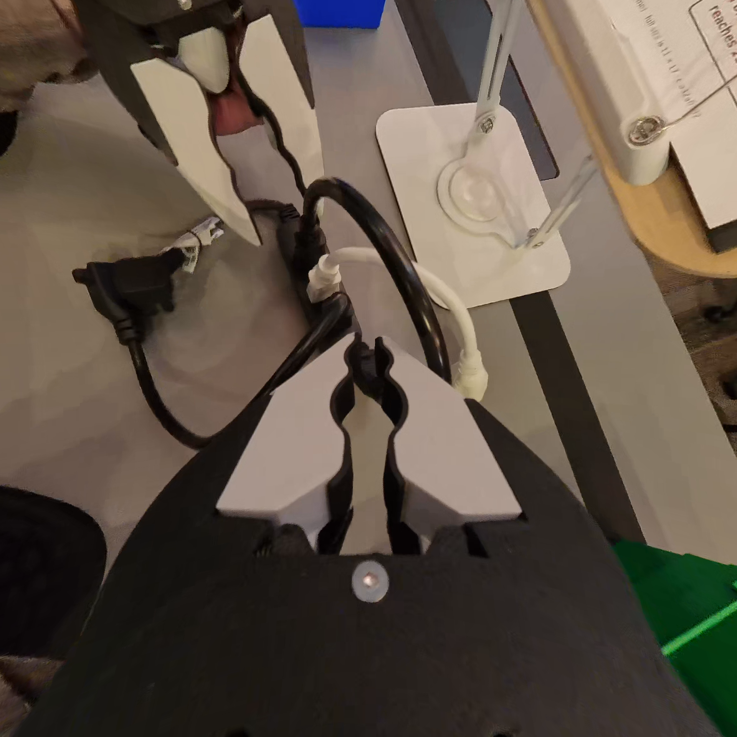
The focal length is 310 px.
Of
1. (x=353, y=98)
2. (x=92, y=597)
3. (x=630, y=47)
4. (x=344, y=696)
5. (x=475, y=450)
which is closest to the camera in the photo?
(x=344, y=696)

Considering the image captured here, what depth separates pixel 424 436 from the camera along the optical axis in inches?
3.22

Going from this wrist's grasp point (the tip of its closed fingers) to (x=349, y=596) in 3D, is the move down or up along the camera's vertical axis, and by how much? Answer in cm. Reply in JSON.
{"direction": "down", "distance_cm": 5.0}

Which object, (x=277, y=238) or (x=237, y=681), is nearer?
(x=237, y=681)

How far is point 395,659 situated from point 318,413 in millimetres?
57

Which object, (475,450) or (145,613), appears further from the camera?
(475,450)

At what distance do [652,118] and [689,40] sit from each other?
4.2 cm

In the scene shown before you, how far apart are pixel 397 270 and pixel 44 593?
29.9 cm

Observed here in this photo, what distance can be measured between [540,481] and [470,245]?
0.294m

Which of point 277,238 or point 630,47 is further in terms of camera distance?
point 277,238

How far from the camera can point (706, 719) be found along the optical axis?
0.041m

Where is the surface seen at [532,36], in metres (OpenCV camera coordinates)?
(0.204, -0.414, 0.386)

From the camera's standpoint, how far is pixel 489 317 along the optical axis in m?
0.308

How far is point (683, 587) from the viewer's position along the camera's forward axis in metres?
0.209

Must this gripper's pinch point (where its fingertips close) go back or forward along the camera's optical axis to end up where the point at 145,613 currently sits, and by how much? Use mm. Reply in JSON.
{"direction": "back", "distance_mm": 104}

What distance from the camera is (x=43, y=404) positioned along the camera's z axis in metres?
0.235

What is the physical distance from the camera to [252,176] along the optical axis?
0.965 ft

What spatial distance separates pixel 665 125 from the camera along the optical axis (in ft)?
0.428

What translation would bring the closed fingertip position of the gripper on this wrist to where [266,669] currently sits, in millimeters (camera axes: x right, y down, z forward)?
(-14, 54, -112)

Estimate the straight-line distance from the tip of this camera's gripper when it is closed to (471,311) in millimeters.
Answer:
189

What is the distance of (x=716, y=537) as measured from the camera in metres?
0.304

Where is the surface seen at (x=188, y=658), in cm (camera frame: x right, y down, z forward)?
(-2.4, 3.9, 4.2)

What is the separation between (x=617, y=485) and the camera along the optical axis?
0.298 metres

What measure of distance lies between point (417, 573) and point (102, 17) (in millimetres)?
245

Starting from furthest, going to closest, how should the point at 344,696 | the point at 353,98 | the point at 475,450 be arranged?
1. the point at 353,98
2. the point at 475,450
3. the point at 344,696

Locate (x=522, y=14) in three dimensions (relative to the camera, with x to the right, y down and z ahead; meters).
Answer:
(0.193, -0.445, 0.389)

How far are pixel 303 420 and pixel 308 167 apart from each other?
0.554 ft
